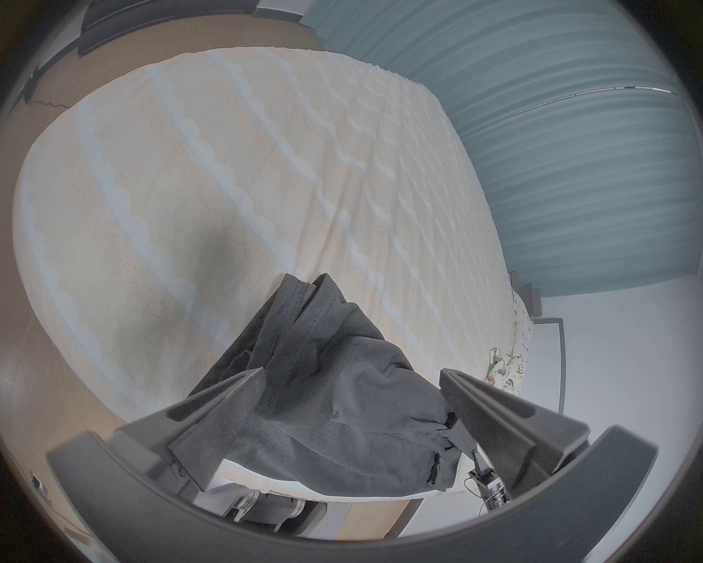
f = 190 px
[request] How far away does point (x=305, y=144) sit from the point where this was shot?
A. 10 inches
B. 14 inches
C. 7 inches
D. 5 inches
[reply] C
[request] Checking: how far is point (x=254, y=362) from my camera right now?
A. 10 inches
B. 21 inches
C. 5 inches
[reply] C
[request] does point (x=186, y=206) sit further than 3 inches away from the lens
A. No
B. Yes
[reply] B
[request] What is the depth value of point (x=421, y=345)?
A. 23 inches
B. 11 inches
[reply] B
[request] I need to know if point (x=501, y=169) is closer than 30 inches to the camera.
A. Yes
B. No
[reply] B
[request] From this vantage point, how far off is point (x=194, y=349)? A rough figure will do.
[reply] 4 inches
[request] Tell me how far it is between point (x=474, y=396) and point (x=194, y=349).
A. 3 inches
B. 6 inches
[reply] B
